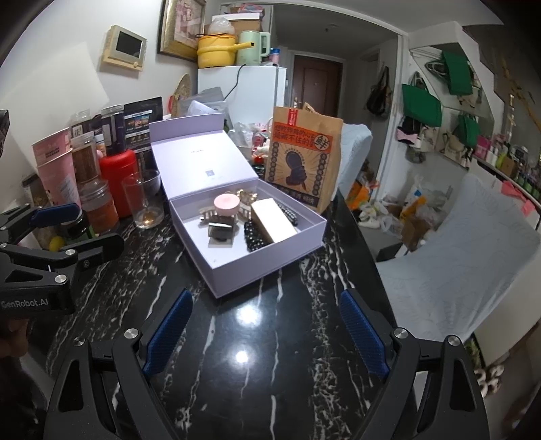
Report the vector from the camera to the round pink compact as three numbers in mm, with axes x right, y down, z forward. -76, -52, 389
